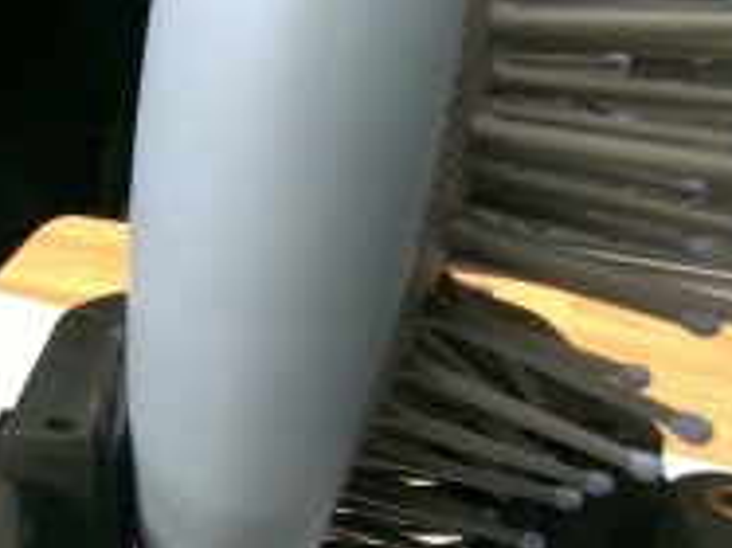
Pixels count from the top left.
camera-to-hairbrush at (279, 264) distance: 0.055 meters
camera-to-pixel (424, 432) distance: 0.081 meters
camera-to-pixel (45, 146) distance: 1.469 meters
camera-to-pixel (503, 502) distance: 0.086 meters
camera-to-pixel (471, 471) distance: 0.083 meters
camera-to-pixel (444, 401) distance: 0.083 meters
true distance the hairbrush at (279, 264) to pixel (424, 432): 0.032 meters
